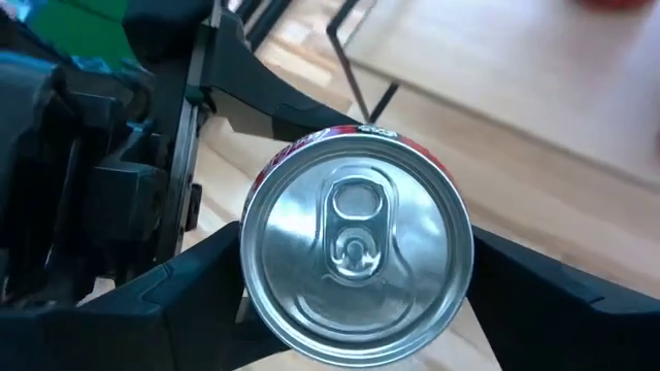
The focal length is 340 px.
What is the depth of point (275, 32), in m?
0.56
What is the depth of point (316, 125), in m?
0.13
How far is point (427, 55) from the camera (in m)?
0.29
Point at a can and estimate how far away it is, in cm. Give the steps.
Pixel: (358, 245)
Edges: (240, 246), (472, 246)
Apparent size = 472 - 240 = 232 px
Physical size ≈ 5.5 cm
Distance = focal length × physical size / apparent size = 340 × 5.5 / 232 = 8.1 cm
